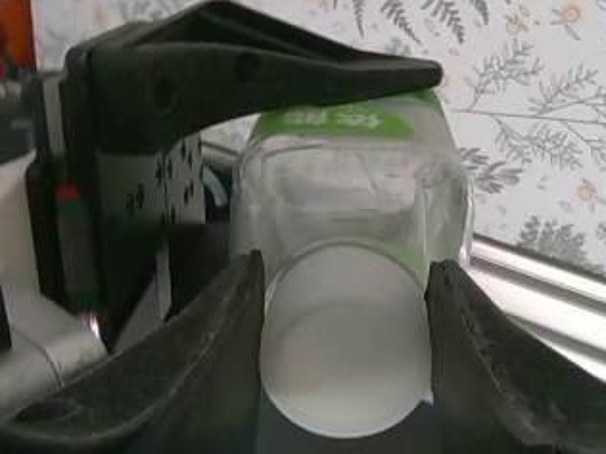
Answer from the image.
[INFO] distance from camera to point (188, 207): 23.1 cm
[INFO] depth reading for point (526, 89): 40.8 cm
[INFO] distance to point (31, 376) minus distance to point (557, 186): -29.1 cm
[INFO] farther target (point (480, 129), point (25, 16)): point (25, 16)
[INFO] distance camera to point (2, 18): 77.6 cm
